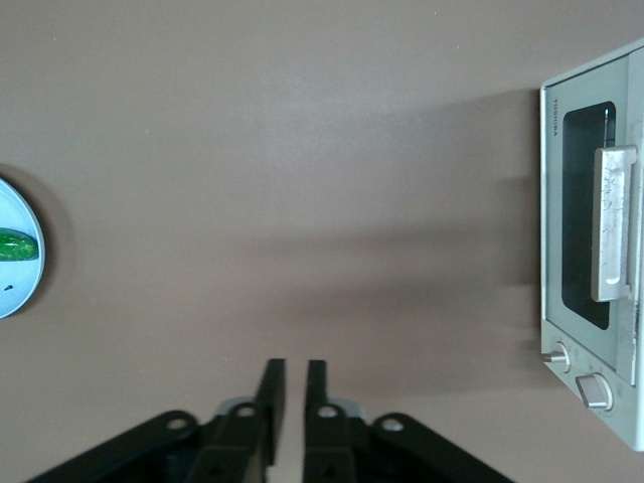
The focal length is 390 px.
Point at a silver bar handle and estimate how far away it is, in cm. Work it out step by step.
Position in the image: (614, 161)
Edges: (609, 299), (616, 147)
Apparent span = sqrt((616 - 609)^2 + (299 - 147)^2) = 152 px
Physical span: about 13.1 cm
Depth = focal length * physical span / apparent span = 390 * 13.1 / 152 = 33.6 cm
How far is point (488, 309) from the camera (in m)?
0.545
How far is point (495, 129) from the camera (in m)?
0.501
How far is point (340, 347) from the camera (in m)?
0.565
